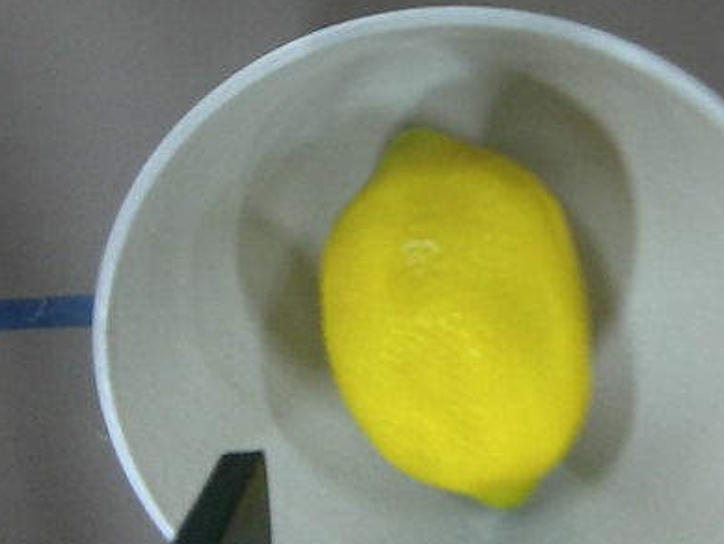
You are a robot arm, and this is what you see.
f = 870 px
To move the bowl at (x=710, y=269) away from the middle of the image, do I slide it left or right?
Answer:
right
If the photo were rotated 180 degrees, which side would the bowl at (x=710, y=269) end up on, left or right?
Answer:
left
